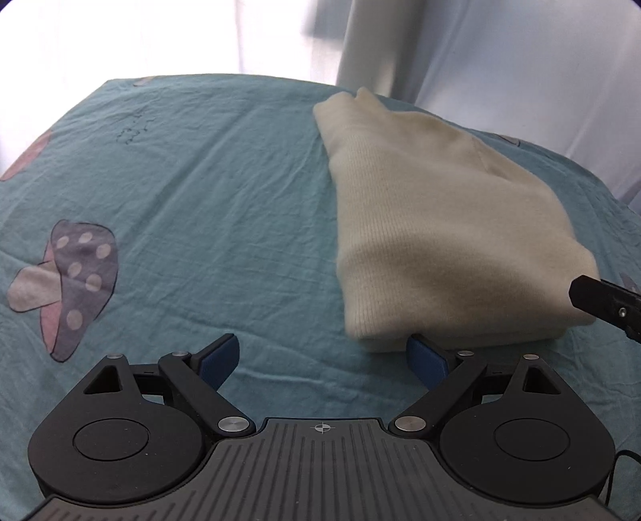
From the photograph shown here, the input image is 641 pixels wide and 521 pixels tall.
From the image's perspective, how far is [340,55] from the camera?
1.338 ft

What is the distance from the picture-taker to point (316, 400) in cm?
15.8

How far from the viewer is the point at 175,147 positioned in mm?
283

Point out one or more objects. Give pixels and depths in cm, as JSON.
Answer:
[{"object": "cream knit garment", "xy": [432, 225], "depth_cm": 16.8}, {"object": "teal bedsheet", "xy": [208, 180], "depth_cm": 25.4}]

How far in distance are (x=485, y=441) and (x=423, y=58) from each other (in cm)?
51.0

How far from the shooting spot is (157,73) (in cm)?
45.2

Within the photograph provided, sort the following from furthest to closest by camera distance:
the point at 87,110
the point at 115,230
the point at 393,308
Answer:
1. the point at 87,110
2. the point at 115,230
3. the point at 393,308

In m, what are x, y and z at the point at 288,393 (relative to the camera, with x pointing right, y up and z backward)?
(-0.018, -0.074, -0.159)

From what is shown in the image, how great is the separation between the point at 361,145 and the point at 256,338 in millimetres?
157

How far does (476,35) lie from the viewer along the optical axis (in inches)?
12.72

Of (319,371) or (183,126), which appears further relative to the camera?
(183,126)

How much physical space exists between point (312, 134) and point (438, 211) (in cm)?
18.7

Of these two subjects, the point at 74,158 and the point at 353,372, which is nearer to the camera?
the point at 353,372

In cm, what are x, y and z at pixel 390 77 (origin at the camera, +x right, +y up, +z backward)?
(11.3, 29.9, -41.0)

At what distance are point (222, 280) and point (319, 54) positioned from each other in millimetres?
424

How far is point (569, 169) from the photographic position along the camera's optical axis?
378 millimetres

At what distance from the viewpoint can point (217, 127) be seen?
30.7 cm

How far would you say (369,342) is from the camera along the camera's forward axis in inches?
6.08
